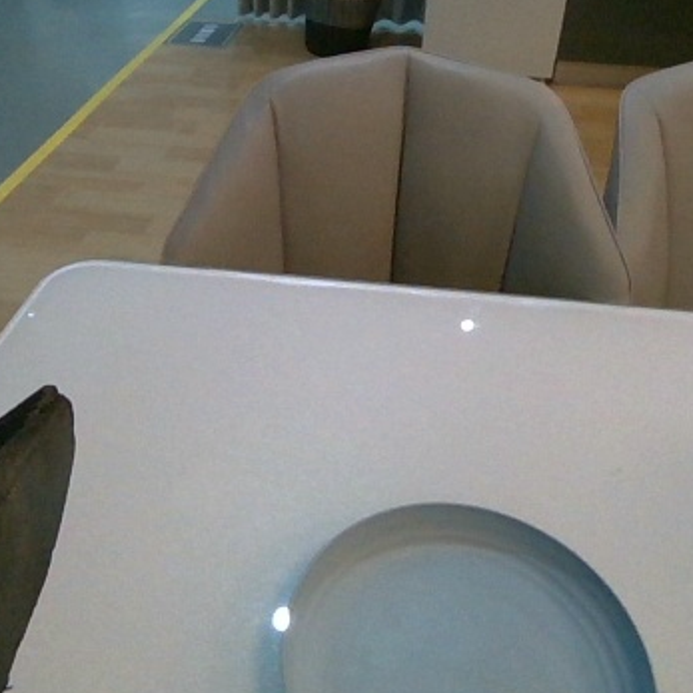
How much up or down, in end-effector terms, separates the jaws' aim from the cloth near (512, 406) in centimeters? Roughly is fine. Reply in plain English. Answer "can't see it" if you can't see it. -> can't see it
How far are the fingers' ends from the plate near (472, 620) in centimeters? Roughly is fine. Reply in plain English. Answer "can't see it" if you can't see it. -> Roughly 41 cm.
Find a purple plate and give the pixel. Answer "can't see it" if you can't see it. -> can't see it
